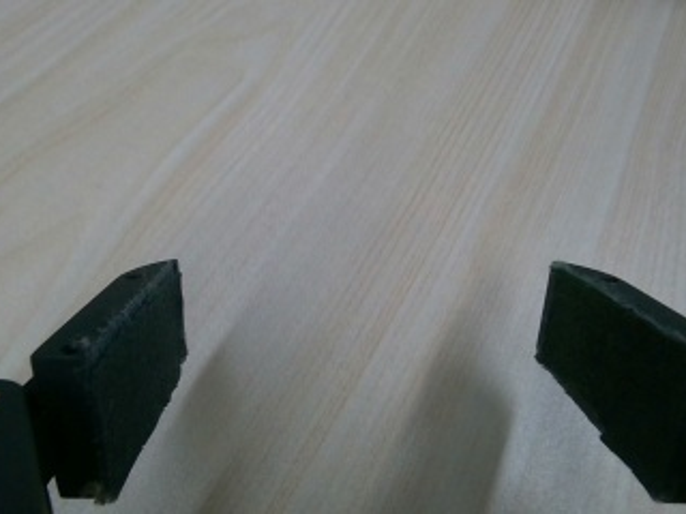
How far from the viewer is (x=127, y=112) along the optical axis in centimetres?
14.8

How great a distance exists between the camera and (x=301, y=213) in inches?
5.25

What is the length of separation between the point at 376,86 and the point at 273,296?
0.084 meters

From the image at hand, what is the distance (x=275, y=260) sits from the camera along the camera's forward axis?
0.126 m

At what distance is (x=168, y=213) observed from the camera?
131 millimetres

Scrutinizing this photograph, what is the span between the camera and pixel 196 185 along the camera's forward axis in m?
0.136

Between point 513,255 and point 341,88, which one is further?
point 341,88

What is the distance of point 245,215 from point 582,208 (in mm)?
99

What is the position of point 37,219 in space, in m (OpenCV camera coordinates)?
(-0.086, -0.011, 0.127)

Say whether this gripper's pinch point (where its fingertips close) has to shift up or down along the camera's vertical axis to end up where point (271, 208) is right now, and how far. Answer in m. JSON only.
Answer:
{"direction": "up", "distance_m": 0.021}

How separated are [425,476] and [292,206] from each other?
0.255 ft

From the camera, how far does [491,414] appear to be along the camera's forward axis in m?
0.111

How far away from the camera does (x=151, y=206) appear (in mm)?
131

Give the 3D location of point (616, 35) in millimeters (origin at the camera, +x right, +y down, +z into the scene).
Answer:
(104, -85, 181)

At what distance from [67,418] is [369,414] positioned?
0.217 ft

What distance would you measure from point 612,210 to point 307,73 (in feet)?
0.349

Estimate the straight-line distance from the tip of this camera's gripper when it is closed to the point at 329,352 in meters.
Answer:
0.018

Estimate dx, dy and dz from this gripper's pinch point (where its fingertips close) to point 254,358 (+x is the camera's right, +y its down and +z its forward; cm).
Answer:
(-2.6, 1.7, -0.1)

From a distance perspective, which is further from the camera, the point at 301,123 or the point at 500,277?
the point at 301,123

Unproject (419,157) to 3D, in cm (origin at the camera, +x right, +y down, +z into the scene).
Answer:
(2.3, -3.1, 14.6)

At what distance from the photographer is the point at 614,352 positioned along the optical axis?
0.078 metres

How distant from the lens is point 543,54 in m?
0.173

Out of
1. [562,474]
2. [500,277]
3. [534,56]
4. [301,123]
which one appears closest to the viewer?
[562,474]

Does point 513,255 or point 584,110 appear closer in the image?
point 513,255

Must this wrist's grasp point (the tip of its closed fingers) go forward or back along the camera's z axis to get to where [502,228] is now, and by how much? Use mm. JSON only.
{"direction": "forward", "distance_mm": 22}

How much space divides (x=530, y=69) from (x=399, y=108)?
0.053m

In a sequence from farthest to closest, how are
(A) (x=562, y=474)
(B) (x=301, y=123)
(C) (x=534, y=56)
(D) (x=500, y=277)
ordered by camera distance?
(C) (x=534, y=56) → (B) (x=301, y=123) → (D) (x=500, y=277) → (A) (x=562, y=474)
